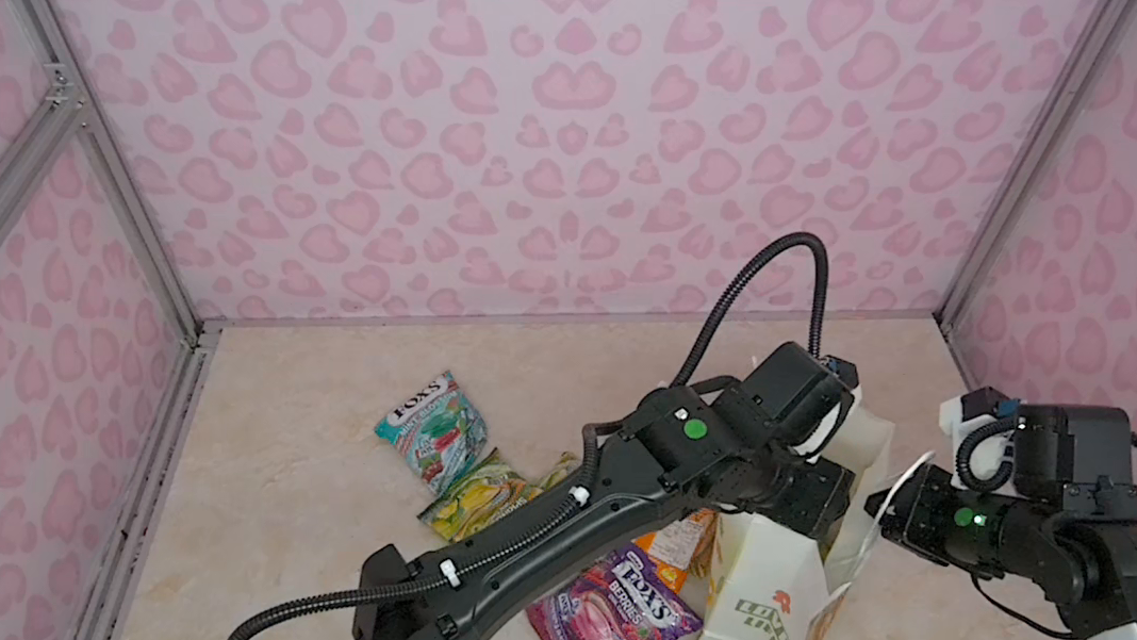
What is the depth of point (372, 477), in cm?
105.2
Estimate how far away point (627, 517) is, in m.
0.53
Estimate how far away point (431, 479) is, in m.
1.02
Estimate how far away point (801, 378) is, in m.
0.56
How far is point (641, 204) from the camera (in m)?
1.11
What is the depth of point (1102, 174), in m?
0.95
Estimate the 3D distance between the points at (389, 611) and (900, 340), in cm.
96.4
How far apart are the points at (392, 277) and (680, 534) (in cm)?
57.7
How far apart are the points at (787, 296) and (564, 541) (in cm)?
85.7
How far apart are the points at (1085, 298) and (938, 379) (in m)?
0.23
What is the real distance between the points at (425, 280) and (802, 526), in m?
0.72
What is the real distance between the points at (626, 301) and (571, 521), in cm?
76.8
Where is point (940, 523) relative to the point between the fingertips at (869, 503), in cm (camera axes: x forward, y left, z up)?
-10.8, -1.0, 0.0
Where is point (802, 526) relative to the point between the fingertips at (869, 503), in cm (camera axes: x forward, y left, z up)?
-7.0, 8.5, -0.9
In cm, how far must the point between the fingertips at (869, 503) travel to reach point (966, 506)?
12.4
